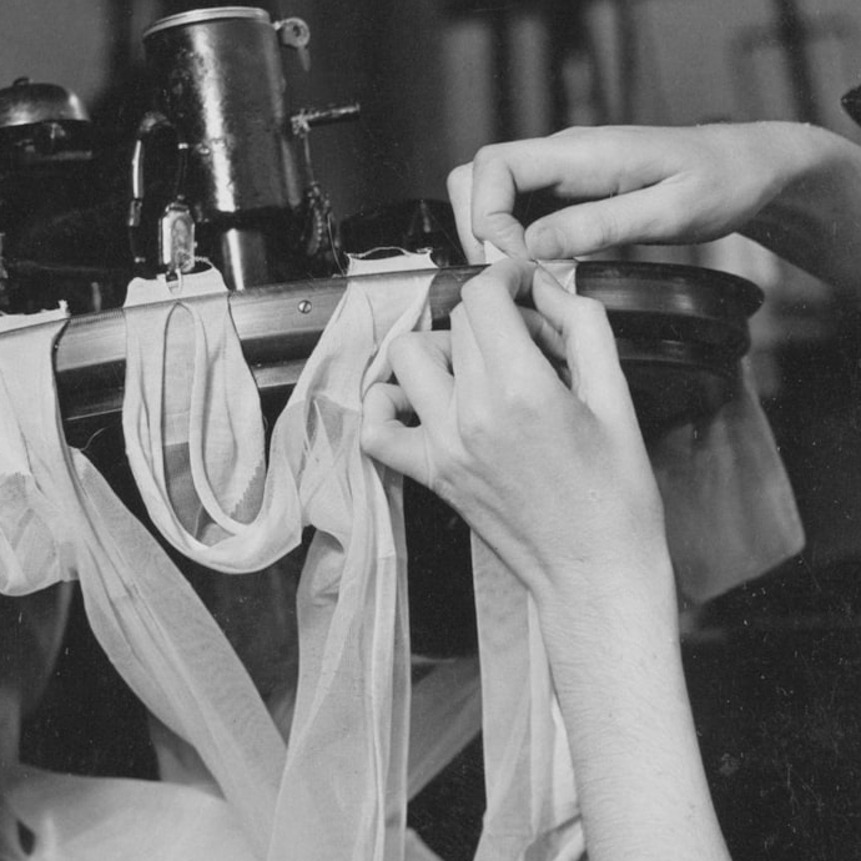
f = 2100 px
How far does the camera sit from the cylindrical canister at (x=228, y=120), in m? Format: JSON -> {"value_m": 0.87}
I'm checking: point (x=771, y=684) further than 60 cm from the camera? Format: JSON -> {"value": true}
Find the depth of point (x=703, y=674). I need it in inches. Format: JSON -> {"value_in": 42}
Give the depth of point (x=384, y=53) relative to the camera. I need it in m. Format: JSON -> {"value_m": 1.18}
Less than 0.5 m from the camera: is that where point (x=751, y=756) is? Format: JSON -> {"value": false}
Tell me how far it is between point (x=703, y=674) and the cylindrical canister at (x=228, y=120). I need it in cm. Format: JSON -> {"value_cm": 39}
